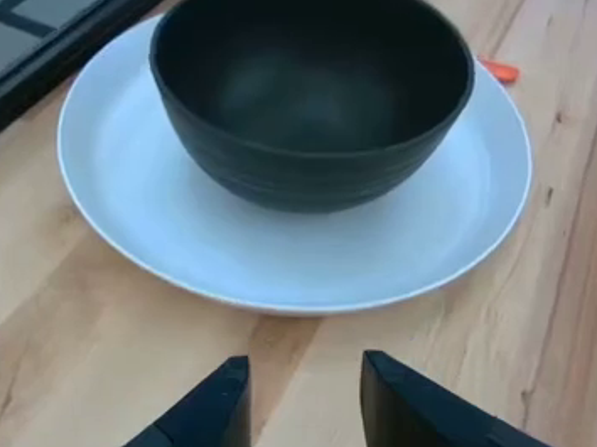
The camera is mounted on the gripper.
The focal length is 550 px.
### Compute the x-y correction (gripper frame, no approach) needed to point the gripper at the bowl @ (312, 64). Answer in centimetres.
You'd move 2.3 centimetres to the right and 6.6 centimetres up.

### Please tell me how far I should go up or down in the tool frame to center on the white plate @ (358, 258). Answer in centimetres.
The gripper should go 2.6 centimetres down.

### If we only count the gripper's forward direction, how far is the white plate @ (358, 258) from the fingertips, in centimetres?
16.4 centimetres ahead.

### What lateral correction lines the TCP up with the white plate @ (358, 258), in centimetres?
4.2 centimetres to the right, approximately.

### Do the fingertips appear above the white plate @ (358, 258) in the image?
No.

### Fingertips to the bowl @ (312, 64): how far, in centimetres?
Looks like 25.1 centimetres.

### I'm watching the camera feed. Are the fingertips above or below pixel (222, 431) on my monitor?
In the picture, the fingertips are above pixel (222, 431).

